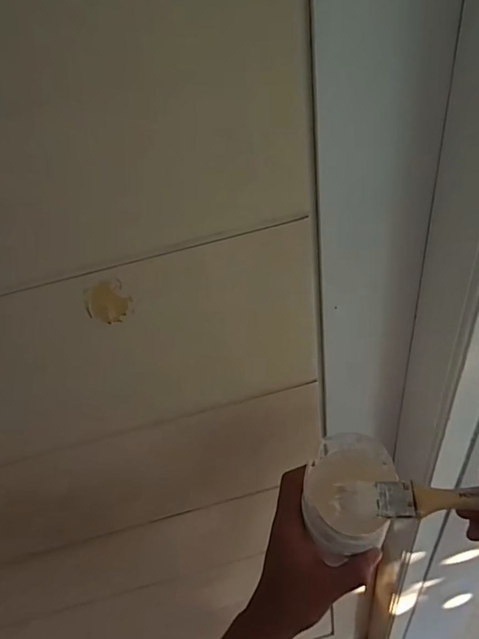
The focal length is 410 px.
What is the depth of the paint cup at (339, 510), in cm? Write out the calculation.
Edge pixels: (338, 433), (338, 566)
Real size ≈ 12.6 cm
Size in pixels = 566 - 433 = 133 px
Depth = focal length × real size / size in pixels = 410 × 12.6 / 133 = 38.8 cm
